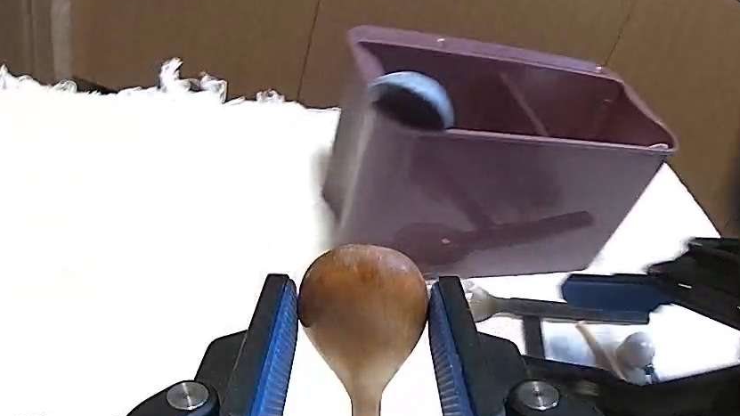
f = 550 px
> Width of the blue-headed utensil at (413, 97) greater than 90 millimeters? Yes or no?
No
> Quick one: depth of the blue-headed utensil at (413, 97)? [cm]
Approximately 22.3 centimeters
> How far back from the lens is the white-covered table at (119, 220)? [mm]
Approximately 279 millimeters
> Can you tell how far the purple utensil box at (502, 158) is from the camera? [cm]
Approximately 25.4 centimeters
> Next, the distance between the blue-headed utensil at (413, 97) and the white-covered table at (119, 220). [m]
Approximately 0.175 meters
